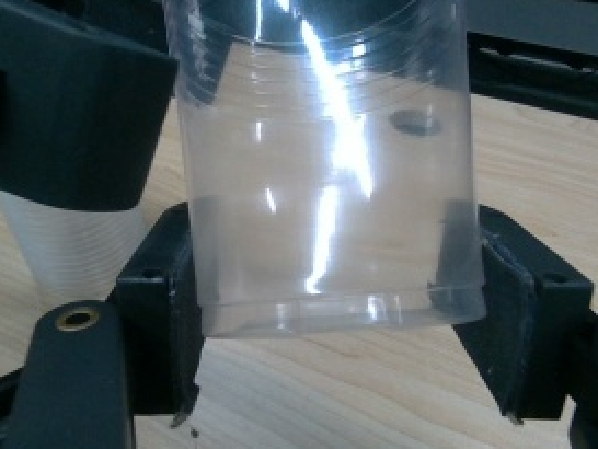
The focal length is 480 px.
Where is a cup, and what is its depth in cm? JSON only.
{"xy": [318, 49], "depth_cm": 7.4}
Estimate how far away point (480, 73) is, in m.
1.905
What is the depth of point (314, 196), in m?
0.074
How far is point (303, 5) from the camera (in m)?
0.073
